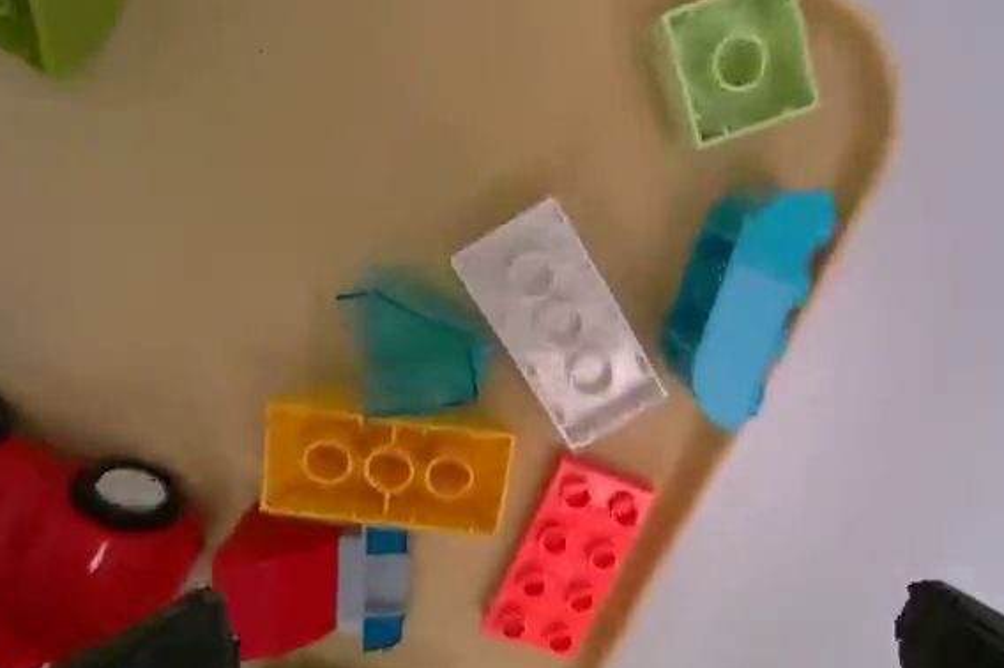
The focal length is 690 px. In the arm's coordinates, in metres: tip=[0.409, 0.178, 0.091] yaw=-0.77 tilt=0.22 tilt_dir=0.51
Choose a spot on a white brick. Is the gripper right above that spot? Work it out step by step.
White brick: at (559, 322)
Going straight down, the gripper lands at: (545, 408)
Offset right in the image ≈ 0.004 m
Offset up in the image ≈ 0.025 m
Image right, in the arm's axes = (cos(yaw), sin(yaw)) = (cos(-0.77), sin(-0.77)) = (0.718, -0.696)
Image up, in the arm's axes = (-sin(yaw), cos(yaw)) = (0.696, 0.718)
Move = offset right · image right + offset up · image up = 0.004 · (0.718, -0.696) + 0.025 · (0.696, 0.718) = (0.020, 0.015) m
Goal = tip + move = (0.409, 0.178) + (0.020, 0.015) = (0.429, 0.193) m
Length of the move = √(0.020² + 0.015²) = 0.025 m
Lined up (within 0.02 m)? 0.025 ≥ 0.02, so no
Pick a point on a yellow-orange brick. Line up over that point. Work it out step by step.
Yellow-orange brick: at (387, 467)
Going straight down, the gripper lands at: (545, 408)
Offset right in the image ≈ -0.043 m
Offset up in the image ≈ -0.012 m
Image right, in the arm's axes = (cos(yaw), sin(yaw)) = (cos(-0.77), sin(-0.77)) = (0.718, -0.696)
Image up, in the arm's axes = (-sin(yaw), cos(yaw)) = (0.696, 0.718)
Move = offset right · image right + offset up · image up = -0.043 · (0.718, -0.696) + (-0.012) · (0.696, 0.718) = (-0.039, 0.021) m
Goal = tip + move = (0.409, 0.178) + (-0.039, 0.021) = (0.370, 0.199) m
Length of the move = √((-0.039)² + 0.021²) = 0.044 m
Lined up before moving (within 0.02 m)? 0.044 ≥ 0.02, so no
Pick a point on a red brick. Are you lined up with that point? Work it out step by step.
Red brick: at (566, 555)
Going straight down, the gripper lands at: (545, 408)
Offset right in the image ≈ 0.006 m
Offset up in the image ≈ -0.048 m
Image right, in the arm's axes = (cos(yaw), sin(yaw)) = (cos(-0.77), sin(-0.77)) = (0.718, -0.696)
Image up, in the arm's axes = (-sin(yaw), cos(yaw)) = (0.696, 0.718)
Move = offset right · image right + offset up · image up = 0.006 · (0.718, -0.696) + (-0.048) · (0.696, 0.718) = (-0.029, -0.039) m
Goal = tip + move = (0.409, 0.178) + (-0.029, -0.039) = (0.380, 0.139) m
Length of the move = √((-0.029)² + (-0.039)²) = 0.049 m
Lined up (within 0.02 m)? 0.049 ≥ 0.02, so no
